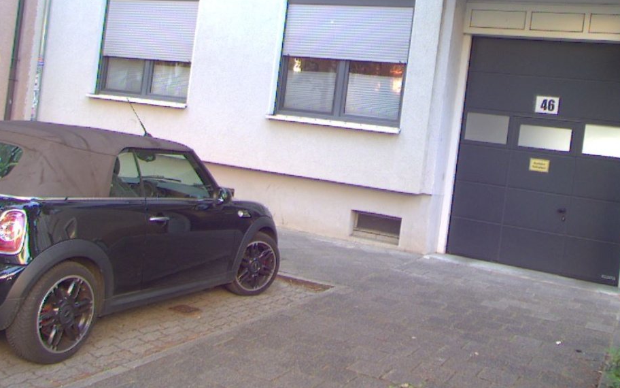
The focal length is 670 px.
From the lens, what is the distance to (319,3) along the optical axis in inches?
388

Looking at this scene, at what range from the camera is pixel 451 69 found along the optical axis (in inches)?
355

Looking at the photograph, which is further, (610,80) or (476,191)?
(476,191)

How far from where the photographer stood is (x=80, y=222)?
4407mm

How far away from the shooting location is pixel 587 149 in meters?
8.62

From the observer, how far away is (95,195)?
4.67m

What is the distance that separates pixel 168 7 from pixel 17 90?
3.61 metres

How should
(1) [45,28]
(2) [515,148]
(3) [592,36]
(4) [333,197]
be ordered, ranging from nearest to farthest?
(3) [592,36], (2) [515,148], (4) [333,197], (1) [45,28]

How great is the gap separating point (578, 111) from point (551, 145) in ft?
1.79

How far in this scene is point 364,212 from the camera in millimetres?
9557

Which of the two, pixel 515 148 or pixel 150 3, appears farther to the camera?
pixel 150 3

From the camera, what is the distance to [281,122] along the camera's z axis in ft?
32.9

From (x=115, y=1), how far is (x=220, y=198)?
724 cm

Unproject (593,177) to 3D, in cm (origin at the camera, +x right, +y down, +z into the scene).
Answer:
(373, -20, 855)

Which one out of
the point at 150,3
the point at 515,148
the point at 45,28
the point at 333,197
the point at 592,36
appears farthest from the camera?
the point at 45,28

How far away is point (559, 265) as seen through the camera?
28.7 ft

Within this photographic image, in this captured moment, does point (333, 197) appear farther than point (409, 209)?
Yes

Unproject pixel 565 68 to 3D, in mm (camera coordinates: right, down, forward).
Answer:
(3446, -1618, 8722)

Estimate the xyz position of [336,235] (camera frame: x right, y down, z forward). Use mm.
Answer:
(401, 584, 9770)

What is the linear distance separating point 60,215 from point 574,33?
6.89m

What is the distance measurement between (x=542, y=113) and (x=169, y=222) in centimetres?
572

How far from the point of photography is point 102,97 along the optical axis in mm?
11755

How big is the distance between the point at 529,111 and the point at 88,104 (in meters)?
7.48
